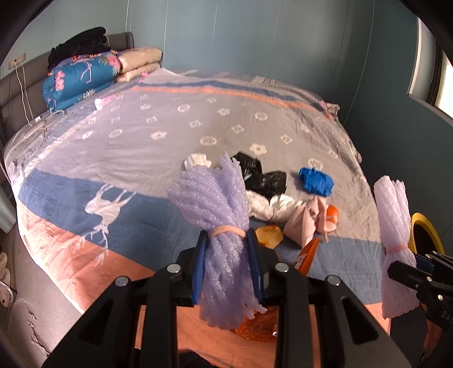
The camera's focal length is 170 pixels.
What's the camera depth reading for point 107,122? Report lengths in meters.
0.506 m
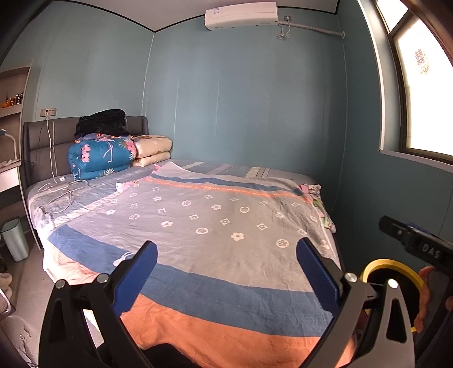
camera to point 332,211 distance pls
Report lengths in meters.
1.686 m
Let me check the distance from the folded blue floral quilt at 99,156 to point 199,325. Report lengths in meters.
1.433 m
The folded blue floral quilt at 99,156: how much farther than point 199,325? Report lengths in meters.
0.867 m
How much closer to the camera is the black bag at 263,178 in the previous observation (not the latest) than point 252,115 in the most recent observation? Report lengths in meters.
1.433 m
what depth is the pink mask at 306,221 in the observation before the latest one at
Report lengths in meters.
0.228 m
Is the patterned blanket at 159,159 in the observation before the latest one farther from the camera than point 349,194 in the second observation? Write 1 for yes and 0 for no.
0
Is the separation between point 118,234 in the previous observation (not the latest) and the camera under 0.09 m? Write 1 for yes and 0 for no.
0
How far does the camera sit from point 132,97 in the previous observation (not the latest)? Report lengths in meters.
0.629 m
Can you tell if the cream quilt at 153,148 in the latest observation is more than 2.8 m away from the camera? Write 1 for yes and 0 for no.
0
